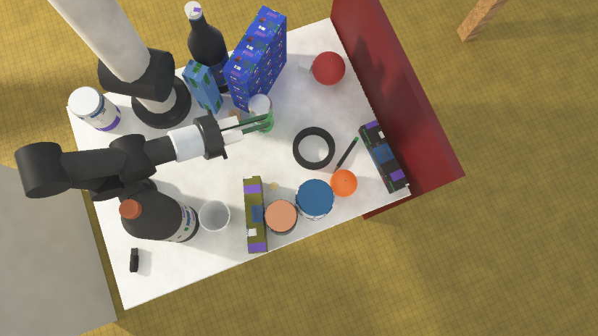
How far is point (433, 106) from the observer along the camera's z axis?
1.717 m

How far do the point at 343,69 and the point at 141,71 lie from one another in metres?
0.463

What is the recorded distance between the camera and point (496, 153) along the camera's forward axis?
167.9 cm

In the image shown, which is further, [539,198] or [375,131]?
[539,198]

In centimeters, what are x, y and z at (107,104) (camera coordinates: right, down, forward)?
(-43.7, -14.5, 90.1)

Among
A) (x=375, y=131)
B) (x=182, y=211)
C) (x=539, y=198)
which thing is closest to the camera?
(x=182, y=211)

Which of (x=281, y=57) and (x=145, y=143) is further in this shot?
(x=281, y=57)

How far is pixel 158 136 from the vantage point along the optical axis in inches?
38.16

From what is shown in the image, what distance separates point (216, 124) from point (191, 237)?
0.311 meters

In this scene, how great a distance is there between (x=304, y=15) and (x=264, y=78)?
3.344 ft

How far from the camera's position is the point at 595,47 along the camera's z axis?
180.1cm

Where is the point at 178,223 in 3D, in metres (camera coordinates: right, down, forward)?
(-0.230, 0.106, 0.756)

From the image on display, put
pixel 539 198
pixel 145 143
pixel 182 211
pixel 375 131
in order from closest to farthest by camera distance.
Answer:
pixel 145 143 → pixel 182 211 → pixel 375 131 → pixel 539 198

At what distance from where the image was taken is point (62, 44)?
172.8cm

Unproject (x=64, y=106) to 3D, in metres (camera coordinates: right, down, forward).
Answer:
(-0.992, -0.262, 1.668)

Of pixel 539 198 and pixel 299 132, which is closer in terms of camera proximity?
pixel 299 132

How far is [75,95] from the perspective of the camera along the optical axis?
87.0 cm

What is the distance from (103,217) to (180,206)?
0.262 metres

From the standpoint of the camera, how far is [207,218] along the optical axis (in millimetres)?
898

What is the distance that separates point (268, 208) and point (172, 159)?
0.212 meters

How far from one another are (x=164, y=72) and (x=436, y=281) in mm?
1284

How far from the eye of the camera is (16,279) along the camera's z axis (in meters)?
1.039

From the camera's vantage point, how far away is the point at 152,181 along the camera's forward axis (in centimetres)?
92.9
